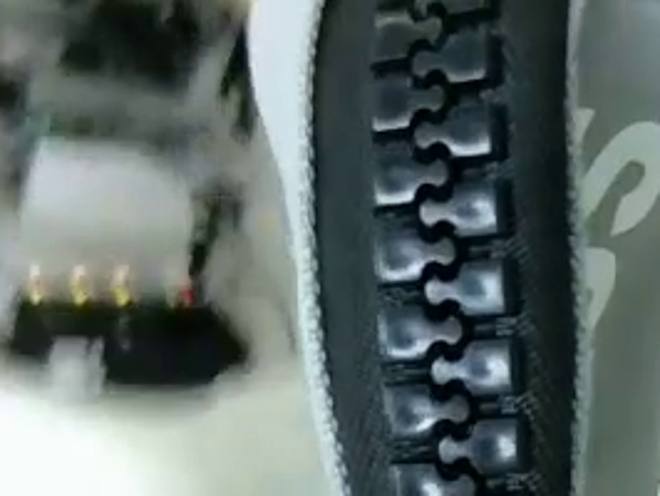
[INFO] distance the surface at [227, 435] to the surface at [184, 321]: 1.68 m
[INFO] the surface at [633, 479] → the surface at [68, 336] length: 1.84 m
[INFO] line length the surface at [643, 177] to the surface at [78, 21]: 1.87 m
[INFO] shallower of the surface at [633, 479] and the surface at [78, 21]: the surface at [633, 479]
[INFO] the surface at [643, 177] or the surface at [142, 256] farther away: the surface at [142, 256]
